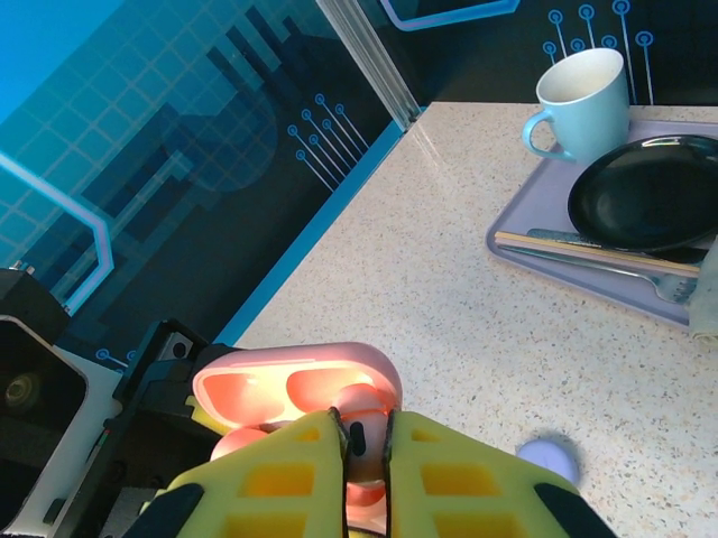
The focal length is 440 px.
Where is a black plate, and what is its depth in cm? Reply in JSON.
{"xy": [646, 198], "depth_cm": 43.3}
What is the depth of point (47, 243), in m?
0.58
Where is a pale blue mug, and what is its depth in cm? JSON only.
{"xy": [595, 133], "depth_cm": 46.4}
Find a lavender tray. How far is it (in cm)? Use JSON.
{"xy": [536, 206], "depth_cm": 51.6}
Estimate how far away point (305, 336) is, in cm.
62.3
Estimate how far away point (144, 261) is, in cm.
66.1
